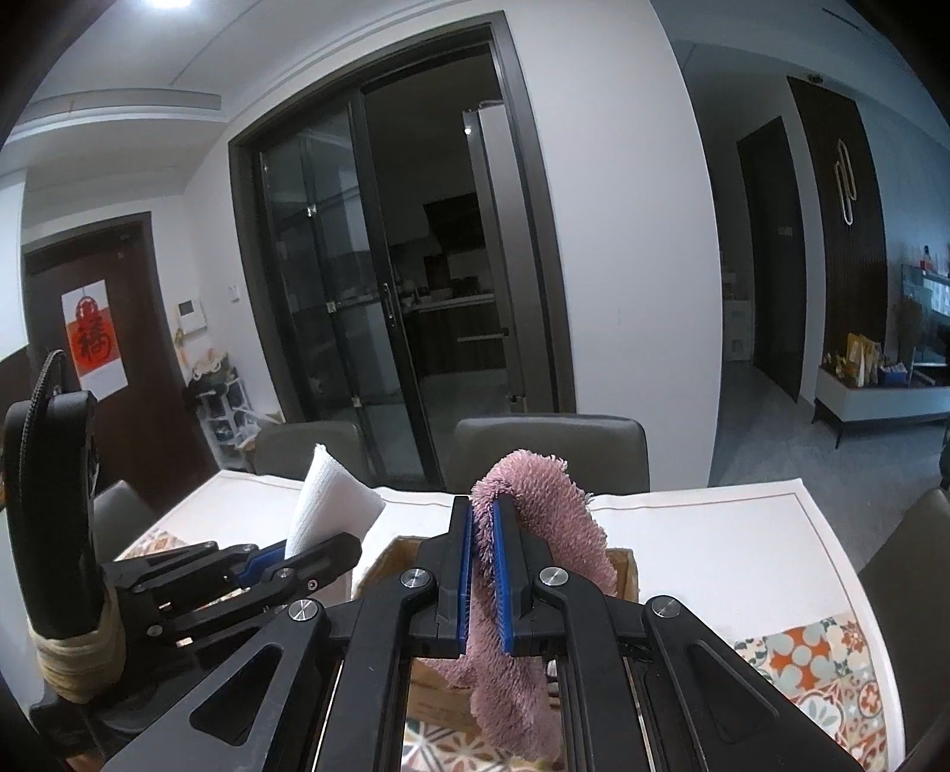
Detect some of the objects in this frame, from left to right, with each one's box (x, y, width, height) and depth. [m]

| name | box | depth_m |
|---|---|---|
| white wall intercom | [178, 298, 29, 37] | 1.674 |
| dark gray chair | [252, 420, 122, 66] | 0.812 |
| glass sliding door | [261, 102, 178, 386] | 1.678 |
| brown cardboard box | [356, 537, 283, 197] | 0.207 |
| glass sliding door | [365, 45, 190, 426] | 3.342 |
| dark gray chair | [446, 414, 204, 81] | 0.587 |

